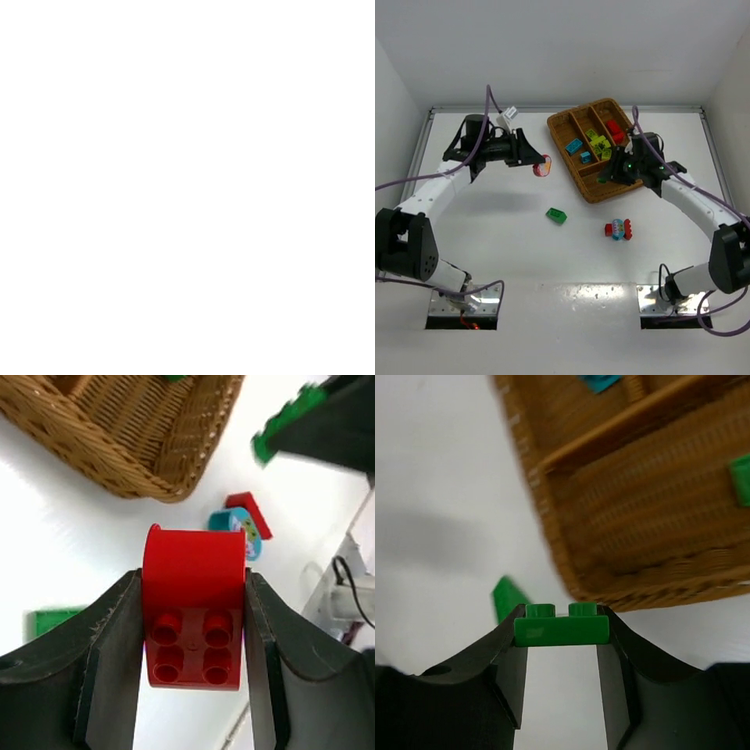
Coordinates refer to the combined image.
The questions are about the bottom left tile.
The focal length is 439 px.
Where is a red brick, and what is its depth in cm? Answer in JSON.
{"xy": [193, 603], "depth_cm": 13.6}
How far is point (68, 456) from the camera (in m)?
0.35
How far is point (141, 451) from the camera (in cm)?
40.4
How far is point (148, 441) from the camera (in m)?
0.41
